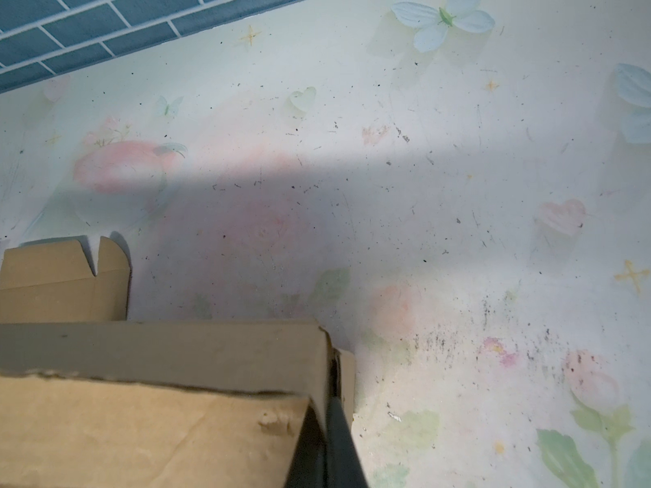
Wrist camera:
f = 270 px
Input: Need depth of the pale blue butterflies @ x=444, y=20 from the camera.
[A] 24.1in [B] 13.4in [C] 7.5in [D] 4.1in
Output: B
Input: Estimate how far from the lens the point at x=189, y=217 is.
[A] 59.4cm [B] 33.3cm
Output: B
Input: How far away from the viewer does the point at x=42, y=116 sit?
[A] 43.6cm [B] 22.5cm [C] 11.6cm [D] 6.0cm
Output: A
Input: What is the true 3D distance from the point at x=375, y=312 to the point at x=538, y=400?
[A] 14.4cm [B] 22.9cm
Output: A
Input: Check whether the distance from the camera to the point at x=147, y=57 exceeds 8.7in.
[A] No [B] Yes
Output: B
